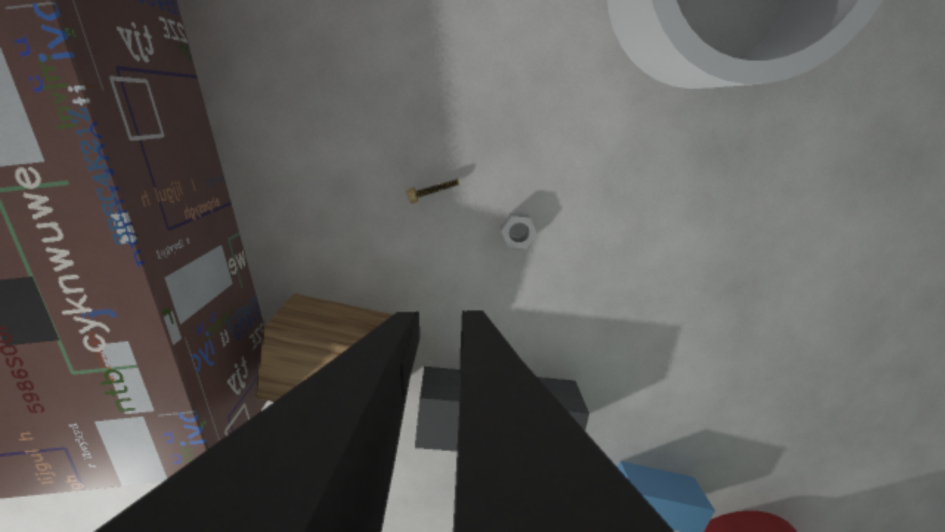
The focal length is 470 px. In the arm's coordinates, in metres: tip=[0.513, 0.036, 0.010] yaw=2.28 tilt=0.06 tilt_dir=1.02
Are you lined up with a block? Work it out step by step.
Block: pixel (307, 340)
Spot straight below the gripper: (448, 238)
Error right in the image ≈ -0.064 m
Error up in the image ≈ -0.036 m
Image right, in the arm's axes = (cos(yaw), sin(yaw)) = (cos(2.28), sin(2.28)) = (-0.651, 0.759)
Image up, in the arm's axes = (-sin(yaw), cos(yaw)) = (-0.759, -0.651)
Move = error right × image right + error up × image up = -0.064 × (-0.651, 0.759) + (-0.036) × (-0.759, -0.651) = (0.069, -0.025) m
Goal = tip + move = (0.513, 0.036) + (0.069, -0.025) = (0.582, 0.011) m
Distance to move = √(0.069² + (-0.025)²) = 0.073 m
Lined up (within 0.02 m)? 0.073 ≥ 0.02, so no
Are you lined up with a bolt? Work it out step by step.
Bolt: pixel (430, 189)
Spot straight below the gripper: (448, 238)
Error right in the image ≈ -0.008 m
Error up in the image ≈ 0.026 m
Image right, in the arm's axes = (cos(yaw), sin(yaw)) = (cos(2.28), sin(2.28)) = (-0.651, 0.759)
Image up, in the arm's axes = (-sin(yaw), cos(yaw)) = (-0.759, -0.651)
Move = error right × image right + error up × image up = -0.008 × (-0.651, 0.759) + 0.026 × (-0.759, -0.651) = (-0.015, -0.023) m
Goal = tip + move = (0.513, 0.036) + (-0.015, -0.023) = (0.498, 0.013) m
Distance to move = √((-0.015)² + (-0.023)²) = 0.027 m
Lined up (within 0.02 m)? 0.027 ≥ 0.02, so no
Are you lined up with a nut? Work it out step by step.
Nut: pixel (523, 240)
Spot straight below the gripper: (448, 238)
Error right in the image ≈ 0.038 m
Error up in the image ≈ 0.000 m
Image right, in the arm's axes = (cos(yaw), sin(yaw)) = (cos(2.28), sin(2.28)) = (-0.651, 0.759)
Image up, in the arm's axes = (-sin(yaw), cos(yaw)) = (-0.759, -0.651)
Move = error right × image right + error up × image up = 0.038 × (-0.651, 0.759) + 0.000 × (-0.759, -0.651) = (-0.025, 0.029) m
Goal = tip + move = (0.513, 0.036) + (-0.025, 0.029) = (0.488, 0.065) m
Distance to move = √((-0.025)² + 0.029²) = 0.038 m
Lined up (within 0.02 m)? 0.038 ≥ 0.02, so no
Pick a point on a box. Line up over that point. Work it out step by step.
Box: pixel (114, 253)
Spot straight below the gripper: (448, 238)
Error right in the image ≈ -0.116 m
Error up in the image ≈ 0.017 m (measured in the arm's xy plane; from this camera angle, the point appears below the landing spot)
Image right, in the arm's axes = (cos(yaw), sin(yaw)) = (cos(2.28), sin(2.28)) = (-0.651, 0.759)
Image up, in the arm's axes = (-sin(yaw), cos(yaw)) = (-0.759, -0.651)
Move = error right × image right + error up × image up = -0.116 × (-0.651, 0.759) + 0.017 × (-0.759, -0.651) = (0.063, -0.099) m
Goal = tip + move = (0.513, 0.036) + (0.063, -0.099) = (0.576, -0.063) m
Distance to move = √(0.063² + (-0.099)²) = 0.117 m
Already lined up (within 0.02 m)? 0.117 ≥ 0.02, so no
